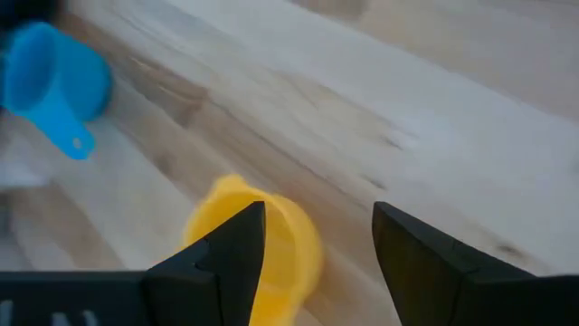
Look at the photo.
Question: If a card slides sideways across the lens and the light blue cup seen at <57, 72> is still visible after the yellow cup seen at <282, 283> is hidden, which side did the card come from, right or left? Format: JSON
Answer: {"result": "right"}

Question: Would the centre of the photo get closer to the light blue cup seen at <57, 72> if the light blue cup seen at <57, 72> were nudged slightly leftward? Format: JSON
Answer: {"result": "no"}

